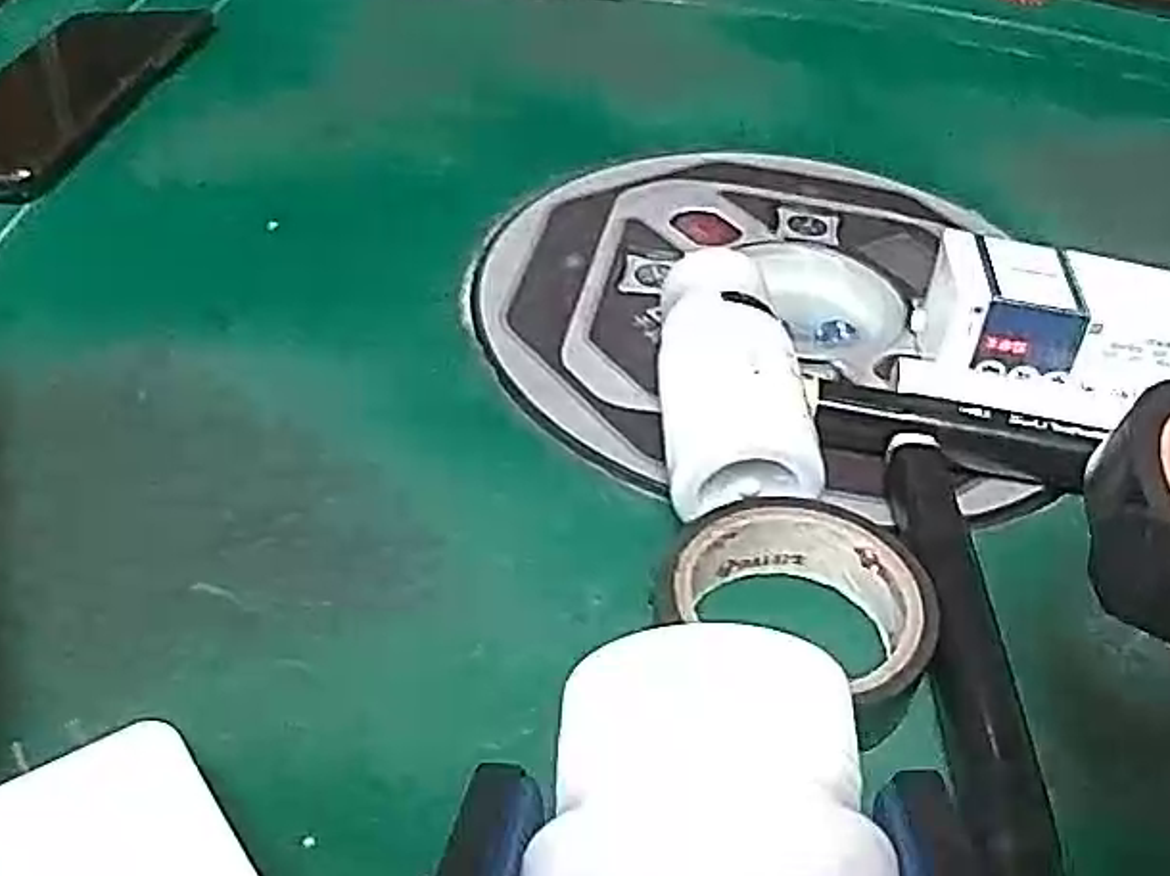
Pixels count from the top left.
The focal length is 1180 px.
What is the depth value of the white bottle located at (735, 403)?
25.7 cm

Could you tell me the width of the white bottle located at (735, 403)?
3.3 cm

